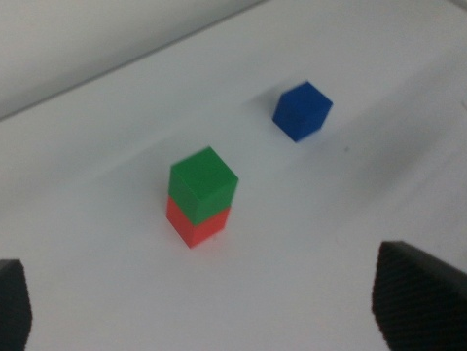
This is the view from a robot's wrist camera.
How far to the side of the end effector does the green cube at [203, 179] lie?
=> Probably 0.7 inches to the right.
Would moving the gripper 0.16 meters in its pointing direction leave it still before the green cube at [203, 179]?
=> yep
